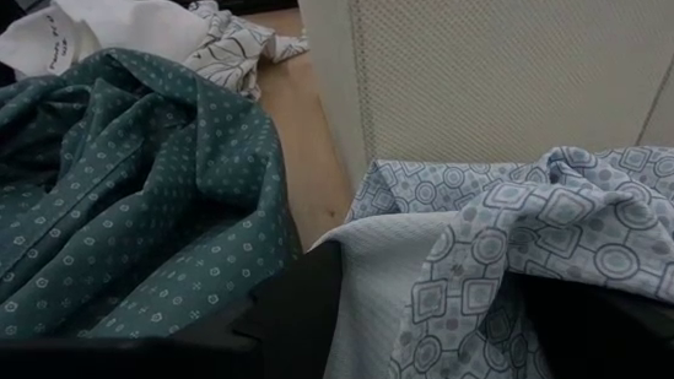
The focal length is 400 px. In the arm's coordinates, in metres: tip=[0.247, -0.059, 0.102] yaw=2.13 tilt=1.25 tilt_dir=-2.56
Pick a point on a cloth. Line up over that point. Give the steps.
Cloth: at (146, 228)
Spot straight below the gripper: (434, 255)
Offset right in the image ≈ -0.129 m
Offset up in the image ≈ 0.056 m
Image right, in the arm's axes = (cos(yaw), sin(yaw)) = (cos(2.13), sin(2.13)) = (-0.531, 0.848)
Image up, in the arm's axes = (-sin(yaw), cos(yaw)) = (-0.848, -0.531)
Move = offset right · image right + offset up · image up = -0.129 · (-0.531, 0.848) + 0.056 · (-0.848, -0.531) = (0.021, -0.139) m
Goal = tip + move = (0.247, -0.059) + (0.021, -0.139) = (0.268, -0.198) m
Distance to move = √(0.021² + (-0.139)²) = 0.141 m
Lined up already (within 0.02 m)? 0.141 ≥ 0.02, so no
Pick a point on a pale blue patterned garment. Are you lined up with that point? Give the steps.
Pale blue patterned garment: at (651, 222)
Spot straight below the gripper: (434, 255)
Offset right in the image ≈ 0.036 m
Offset up in the image ≈ -0.023 m (measured in the arm's xy plane; from this camera angle, the point appears above the landing spot)
Image right, in the arm's axes = (cos(yaw), sin(yaw)) = (cos(2.13), sin(2.13)) = (-0.531, 0.848)
Image up, in the arm's axes = (-sin(yaw), cos(yaw)) = (-0.848, -0.531)
Move = offset right · image right + offset up · image up = 0.036 · (-0.531, 0.848) + (-0.023) · (-0.848, -0.531) = (0.000, 0.043) m
Goal = tip + move = (0.247, -0.059) + (0.000, 0.043) = (0.247, -0.016) m
Distance to move = √(0.000² + 0.043²) = 0.043 m
Lined up (within 0.02 m)? 0.043 ≥ 0.02, so no
